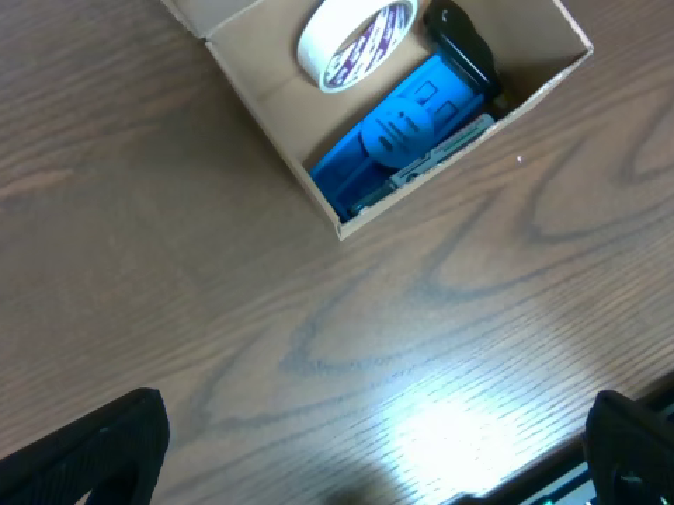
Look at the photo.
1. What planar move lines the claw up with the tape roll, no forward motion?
20 mm left, 45 mm up.
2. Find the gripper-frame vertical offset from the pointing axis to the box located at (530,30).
73 mm up.
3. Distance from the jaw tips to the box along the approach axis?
268 mm.
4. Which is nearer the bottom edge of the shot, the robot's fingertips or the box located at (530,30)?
The robot's fingertips.
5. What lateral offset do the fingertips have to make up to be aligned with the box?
105 mm right.
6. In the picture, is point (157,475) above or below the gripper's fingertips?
Below.
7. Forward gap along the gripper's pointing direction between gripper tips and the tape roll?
297 mm.
